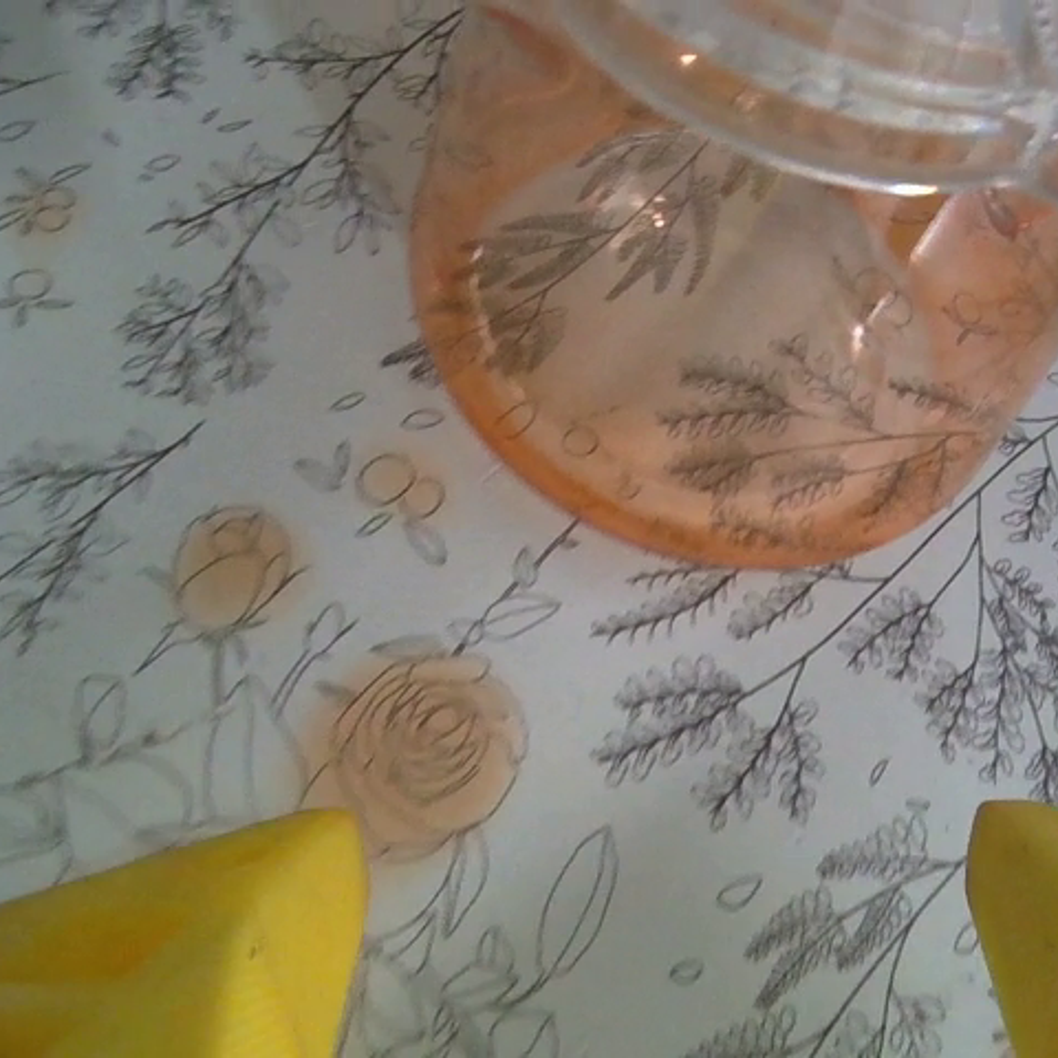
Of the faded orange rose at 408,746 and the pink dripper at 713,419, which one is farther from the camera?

pink dripper

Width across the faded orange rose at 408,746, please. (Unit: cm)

2.6

